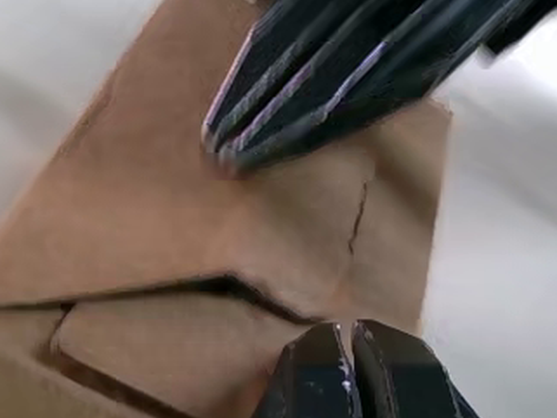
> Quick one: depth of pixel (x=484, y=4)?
That's 11.1 cm.
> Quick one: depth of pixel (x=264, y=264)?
That's 9.9 cm.
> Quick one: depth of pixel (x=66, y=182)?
That's 10.2 cm.
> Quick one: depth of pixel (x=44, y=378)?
That's 8.5 cm.
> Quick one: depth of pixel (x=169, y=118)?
That's 11.4 cm.
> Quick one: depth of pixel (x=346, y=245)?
That's 11.0 cm.
